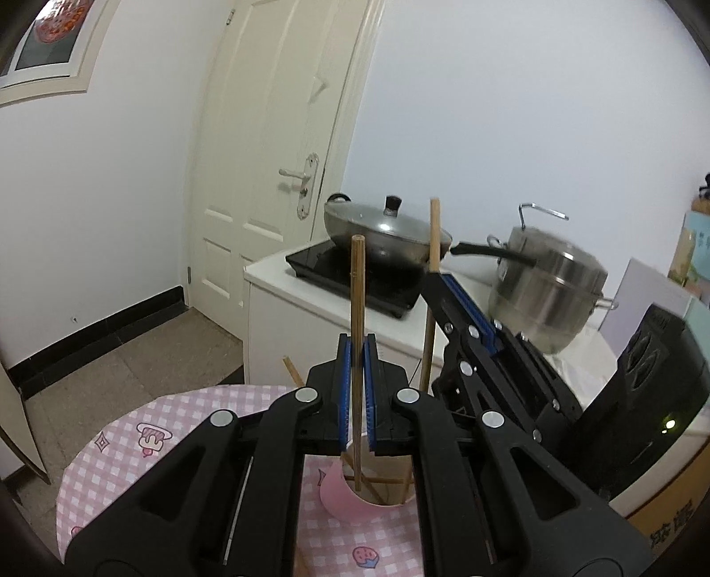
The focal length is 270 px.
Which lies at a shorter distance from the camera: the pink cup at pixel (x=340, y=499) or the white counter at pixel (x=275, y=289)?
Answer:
the pink cup
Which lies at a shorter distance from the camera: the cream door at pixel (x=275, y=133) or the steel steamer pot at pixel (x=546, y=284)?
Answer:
the steel steamer pot
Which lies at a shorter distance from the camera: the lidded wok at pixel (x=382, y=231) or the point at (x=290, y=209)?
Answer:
the lidded wok at pixel (x=382, y=231)
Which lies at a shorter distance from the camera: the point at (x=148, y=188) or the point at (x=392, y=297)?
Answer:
the point at (x=392, y=297)
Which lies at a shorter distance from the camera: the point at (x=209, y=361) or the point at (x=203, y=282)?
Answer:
the point at (x=209, y=361)
